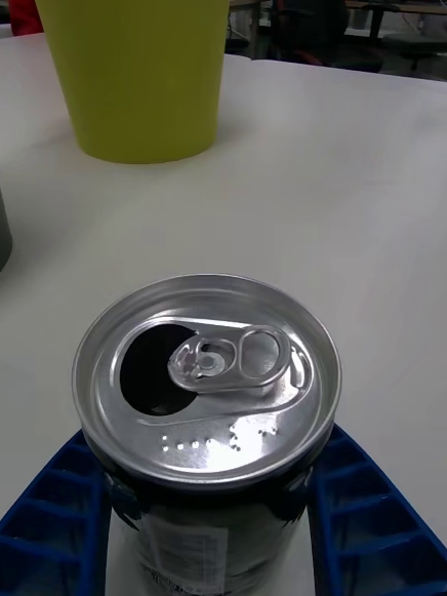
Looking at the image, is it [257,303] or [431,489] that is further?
[431,489]

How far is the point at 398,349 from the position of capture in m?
0.224

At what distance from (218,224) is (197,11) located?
0.599 ft

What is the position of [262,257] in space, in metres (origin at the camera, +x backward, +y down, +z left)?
(-0.286, -0.028, -0.028)

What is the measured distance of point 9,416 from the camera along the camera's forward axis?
0.610 feet

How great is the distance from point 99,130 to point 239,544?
397 mm

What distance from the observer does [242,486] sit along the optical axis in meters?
0.068

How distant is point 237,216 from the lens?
0.328 metres

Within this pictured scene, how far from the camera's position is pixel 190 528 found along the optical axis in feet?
0.243

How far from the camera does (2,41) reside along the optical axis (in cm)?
94.8

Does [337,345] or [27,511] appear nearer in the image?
[27,511]

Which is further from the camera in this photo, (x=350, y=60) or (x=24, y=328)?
(x=350, y=60)

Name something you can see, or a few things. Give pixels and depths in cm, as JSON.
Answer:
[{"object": "can", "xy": [207, 410], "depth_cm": 7.5}]

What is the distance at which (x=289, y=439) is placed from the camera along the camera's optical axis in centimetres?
7.2

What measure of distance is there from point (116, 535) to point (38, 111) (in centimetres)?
55.5

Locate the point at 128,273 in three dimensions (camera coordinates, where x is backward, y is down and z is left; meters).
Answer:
(-0.270, -0.017, 0.064)

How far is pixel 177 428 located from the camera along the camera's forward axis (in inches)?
2.85

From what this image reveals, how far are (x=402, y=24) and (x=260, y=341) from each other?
13.918 feet
